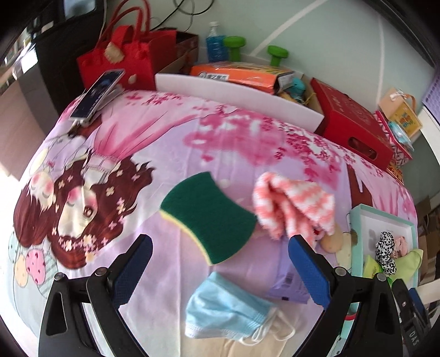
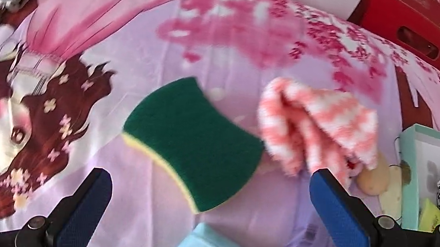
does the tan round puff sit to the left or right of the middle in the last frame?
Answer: right
